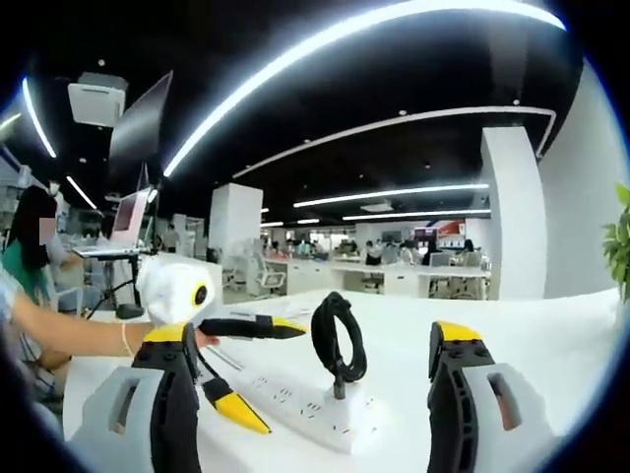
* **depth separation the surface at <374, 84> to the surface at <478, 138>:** 0.3 meters.
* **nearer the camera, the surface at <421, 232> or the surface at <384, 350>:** The surface at <384, 350>.
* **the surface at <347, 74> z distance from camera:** 1.8 meters.
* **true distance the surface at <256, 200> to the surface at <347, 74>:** 3.9 meters.
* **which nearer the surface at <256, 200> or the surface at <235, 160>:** The surface at <235, 160>.
